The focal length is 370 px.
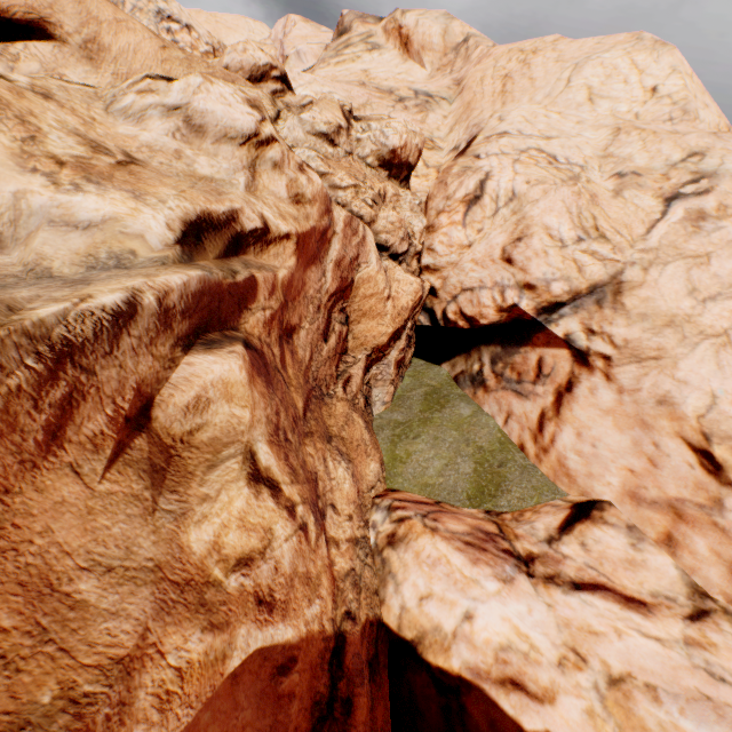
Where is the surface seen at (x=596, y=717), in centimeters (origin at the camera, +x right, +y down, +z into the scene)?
(440, 672, 699)

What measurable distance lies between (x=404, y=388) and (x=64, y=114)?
13824 mm

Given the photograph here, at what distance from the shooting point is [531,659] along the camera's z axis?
24.0 feet

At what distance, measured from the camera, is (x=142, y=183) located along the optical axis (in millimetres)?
5043

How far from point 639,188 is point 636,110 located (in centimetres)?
619

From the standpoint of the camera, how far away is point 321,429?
9102mm

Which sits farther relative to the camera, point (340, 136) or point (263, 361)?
point (340, 136)

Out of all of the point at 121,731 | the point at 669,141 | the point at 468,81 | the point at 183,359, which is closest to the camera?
the point at 121,731

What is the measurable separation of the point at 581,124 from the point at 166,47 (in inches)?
652

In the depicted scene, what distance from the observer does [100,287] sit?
3.42 metres

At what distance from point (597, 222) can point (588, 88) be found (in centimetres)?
899

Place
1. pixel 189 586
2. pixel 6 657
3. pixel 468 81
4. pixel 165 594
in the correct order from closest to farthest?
pixel 6 657
pixel 165 594
pixel 189 586
pixel 468 81

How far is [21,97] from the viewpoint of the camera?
4922 mm

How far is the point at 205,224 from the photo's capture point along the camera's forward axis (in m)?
5.53

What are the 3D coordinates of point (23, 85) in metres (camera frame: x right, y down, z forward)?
(-4.98, -4.08, 5.32)

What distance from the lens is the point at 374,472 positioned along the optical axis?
11609 mm

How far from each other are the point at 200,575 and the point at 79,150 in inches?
219

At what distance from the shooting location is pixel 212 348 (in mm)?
4633

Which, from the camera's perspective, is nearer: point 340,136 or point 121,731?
point 121,731

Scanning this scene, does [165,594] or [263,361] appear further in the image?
[263,361]

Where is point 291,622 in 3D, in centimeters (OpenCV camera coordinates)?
(-101, 346, 493)

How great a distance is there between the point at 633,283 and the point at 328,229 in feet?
28.9

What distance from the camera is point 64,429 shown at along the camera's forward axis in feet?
9.80
